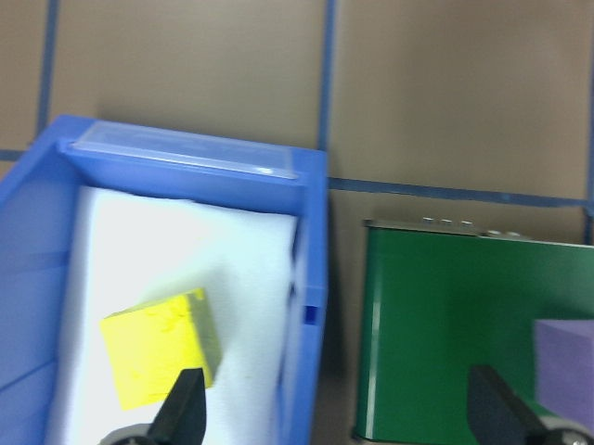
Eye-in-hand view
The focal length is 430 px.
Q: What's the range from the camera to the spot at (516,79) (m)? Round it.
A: About 0.38 m.
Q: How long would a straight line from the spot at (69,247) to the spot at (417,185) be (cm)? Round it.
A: I'd say 28 cm.
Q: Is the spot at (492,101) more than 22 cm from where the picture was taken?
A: Yes.
